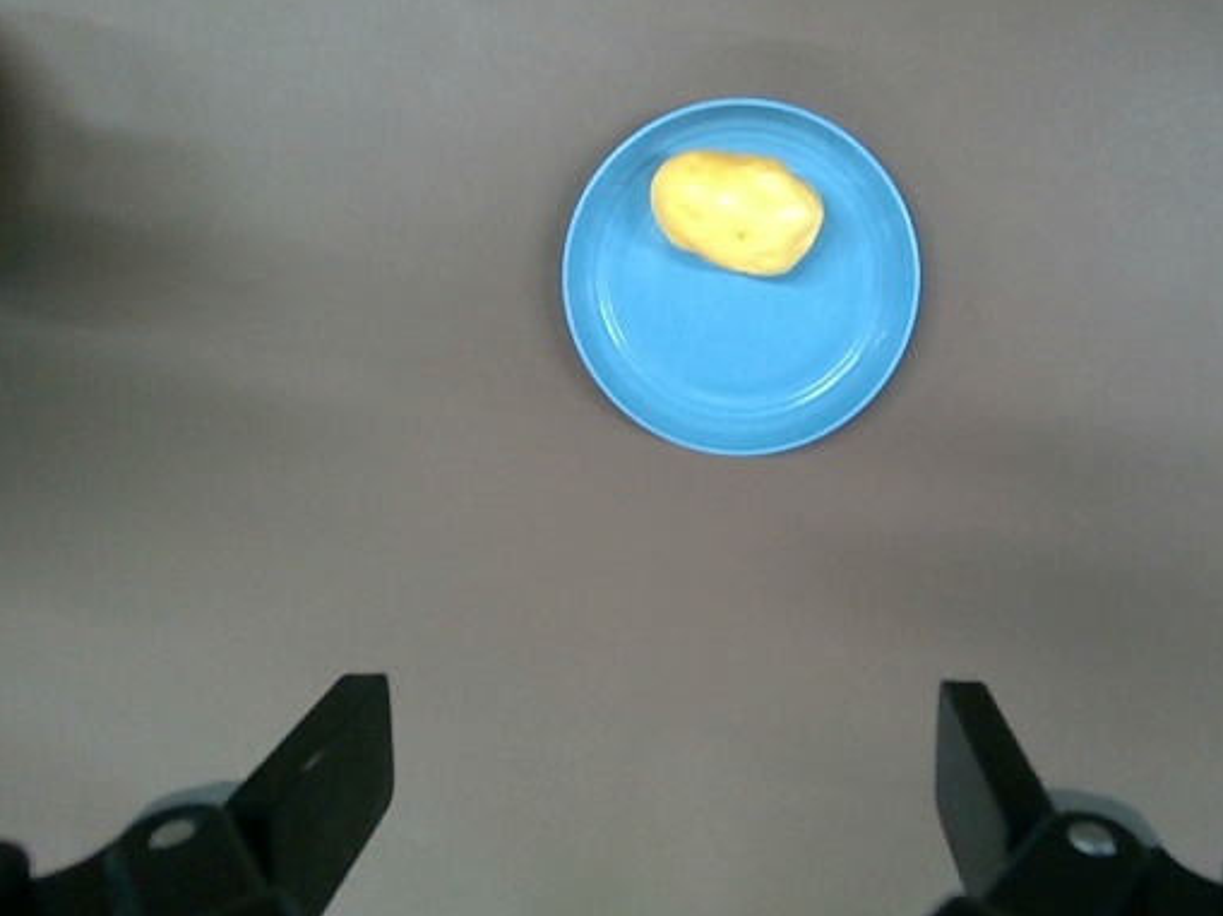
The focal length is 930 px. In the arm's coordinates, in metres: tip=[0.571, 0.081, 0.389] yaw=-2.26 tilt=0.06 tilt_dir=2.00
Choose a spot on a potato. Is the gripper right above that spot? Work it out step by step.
Potato: at (741, 212)
Where the gripper would land: (726, 354)
Offset right in the picture ≈ 0.010 m
Offset up in the picture ≈ 0.081 m
Picture right, in the arm's axes = (cos(yaw), sin(yaw)) = (cos(-2.26), sin(-2.26)) = (-0.636, -0.772)
Picture up, in the arm's axes = (-sin(yaw), cos(yaw)) = (0.772, -0.636)
Move = offset right × picture right + offset up × picture up = 0.010 × (-0.636, -0.772) + 0.081 × (0.772, -0.636) = (0.056, -0.059) m
New position = tip + move = (0.571, 0.081) + (0.056, -0.059) = (0.627, 0.022) m
Length of the move = √(0.056² + (-0.059)²) = 0.081 m
Lined up (within 0.02 m)? 0.081 ≥ 0.02, so no
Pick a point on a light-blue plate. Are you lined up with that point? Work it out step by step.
Light-blue plate: at (736, 364)
Where the gripper would land: (726, 354)
Offset right in the picture ≈ 0.006 m
Offset up in the picture ≈ -0.006 m
Picture right, in the arm's axes = (cos(yaw), sin(yaw)) = (cos(-2.26), sin(-2.26)) = (-0.636, -0.772)
Picture up, in the arm's axes = (-sin(yaw), cos(yaw)) = (0.772, -0.636)
Move = offset right × picture right + offset up × picture up = 0.006 × (-0.636, -0.772) + (-0.006) × (0.772, -0.636) = (-0.008, -0.001) m
New position = tip + move = (0.571, 0.081) + (-0.008, -0.001) = (0.563, 0.080) m
Length of the move = √((-0.008)² + (-0.001)²) = 0.008 m
Lined up (within 0.02 m)? 0.008 < 0.02, so yes
